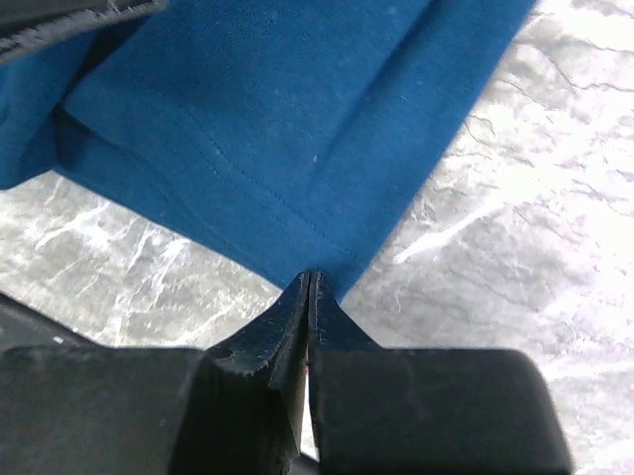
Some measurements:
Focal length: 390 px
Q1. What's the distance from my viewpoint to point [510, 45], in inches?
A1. Approx. 5.1 in

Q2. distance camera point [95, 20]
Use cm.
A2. Approx. 8.7 cm

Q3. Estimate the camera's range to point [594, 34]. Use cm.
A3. Approx. 12.8 cm

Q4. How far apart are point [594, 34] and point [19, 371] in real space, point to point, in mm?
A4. Approx. 169 mm

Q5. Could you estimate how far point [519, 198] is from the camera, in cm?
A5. Approx. 14.3 cm

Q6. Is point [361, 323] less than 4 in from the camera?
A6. No

